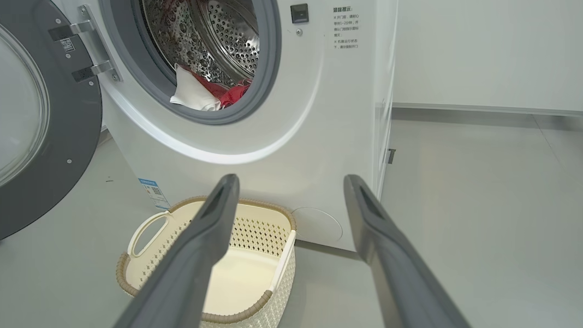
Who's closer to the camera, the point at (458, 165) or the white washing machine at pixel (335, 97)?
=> the white washing machine at pixel (335, 97)
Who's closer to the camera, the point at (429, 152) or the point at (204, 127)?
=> the point at (204, 127)
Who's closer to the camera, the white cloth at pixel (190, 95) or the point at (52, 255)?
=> the white cloth at pixel (190, 95)
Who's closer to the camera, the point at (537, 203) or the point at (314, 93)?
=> the point at (314, 93)
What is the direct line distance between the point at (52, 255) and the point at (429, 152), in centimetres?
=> 94.4 centimeters
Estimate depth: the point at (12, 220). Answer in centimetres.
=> 36.6 centimeters
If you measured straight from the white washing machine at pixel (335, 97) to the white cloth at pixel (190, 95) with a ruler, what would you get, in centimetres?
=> 25.9 centimeters
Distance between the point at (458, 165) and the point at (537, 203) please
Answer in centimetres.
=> 16.6 centimeters
